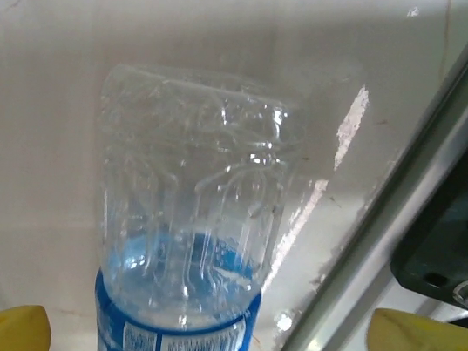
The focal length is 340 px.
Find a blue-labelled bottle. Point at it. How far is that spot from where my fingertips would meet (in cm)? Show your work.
Where the fingertips would meet: pixel (210, 325), depth ≈ 9.4 cm
Blue-labelled bottle: pixel (200, 145), depth ≈ 14.3 cm
Forward = object depth − fingertip depth = 14.3 − 9.4 = 4.9 cm
Right of the fingertips ≈ -0.3 cm
Down from the fingertips ≈ -5.7 cm
Straight-line distance = √(forward² + right² + down²) = √(4.9² + (-0.3)² + (-5.7)²) = 7.5 cm
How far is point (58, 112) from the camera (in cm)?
14.2
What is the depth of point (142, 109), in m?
0.139
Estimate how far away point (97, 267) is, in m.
0.176
